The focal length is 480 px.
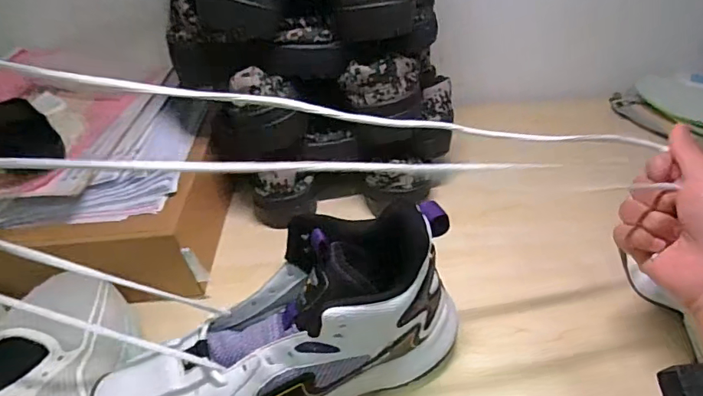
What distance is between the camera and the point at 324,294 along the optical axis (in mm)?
332

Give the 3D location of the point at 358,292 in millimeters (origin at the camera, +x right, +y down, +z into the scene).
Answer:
(6, 66, 331)

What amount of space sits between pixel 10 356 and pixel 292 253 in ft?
0.702

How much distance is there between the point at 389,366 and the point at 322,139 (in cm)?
25.4

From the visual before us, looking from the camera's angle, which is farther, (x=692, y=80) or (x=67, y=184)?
(x=692, y=80)

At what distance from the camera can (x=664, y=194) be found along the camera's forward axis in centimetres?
32.3

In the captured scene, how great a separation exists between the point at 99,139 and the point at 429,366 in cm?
38.9

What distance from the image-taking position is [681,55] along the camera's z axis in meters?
0.675

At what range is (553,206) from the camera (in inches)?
19.68

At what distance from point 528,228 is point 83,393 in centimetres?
42.4

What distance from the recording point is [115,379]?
14.53 inches

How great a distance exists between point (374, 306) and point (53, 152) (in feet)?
1.086

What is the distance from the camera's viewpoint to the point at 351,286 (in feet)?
1.089

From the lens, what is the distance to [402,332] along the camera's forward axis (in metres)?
0.337

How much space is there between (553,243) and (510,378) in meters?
0.171

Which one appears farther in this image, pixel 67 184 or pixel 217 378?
pixel 67 184

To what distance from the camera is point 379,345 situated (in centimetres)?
33.4

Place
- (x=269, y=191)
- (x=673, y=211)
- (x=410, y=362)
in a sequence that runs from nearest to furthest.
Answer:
(x=673, y=211)
(x=410, y=362)
(x=269, y=191)

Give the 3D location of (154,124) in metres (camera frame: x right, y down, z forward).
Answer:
(-0.206, -0.077, 0.551)

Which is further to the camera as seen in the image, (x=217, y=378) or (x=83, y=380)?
(x=83, y=380)

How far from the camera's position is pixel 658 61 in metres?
0.682

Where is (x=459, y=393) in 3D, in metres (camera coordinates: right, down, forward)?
(0.089, 0.159, 0.376)

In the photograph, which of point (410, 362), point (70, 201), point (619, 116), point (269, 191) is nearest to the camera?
point (410, 362)
